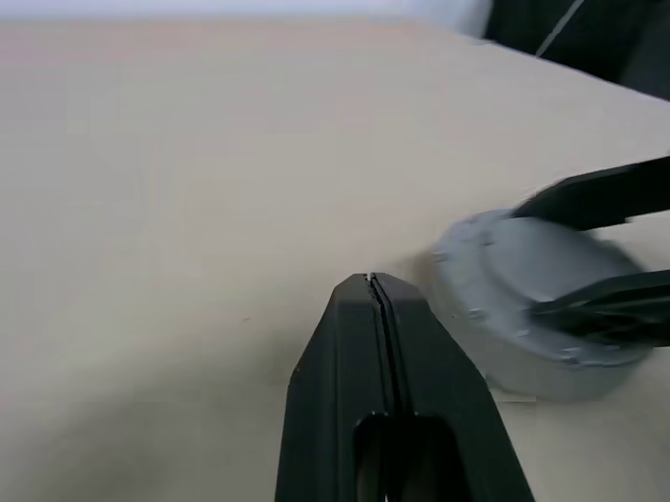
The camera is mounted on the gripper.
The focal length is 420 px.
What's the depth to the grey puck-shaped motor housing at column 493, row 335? 14.7 centimeters
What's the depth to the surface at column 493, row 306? 15.3 centimeters
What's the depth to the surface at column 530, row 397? 15.5 centimeters
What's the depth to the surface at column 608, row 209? 17.9 centimeters
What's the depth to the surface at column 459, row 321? 15.8 centimeters
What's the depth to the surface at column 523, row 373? 14.9 centimeters
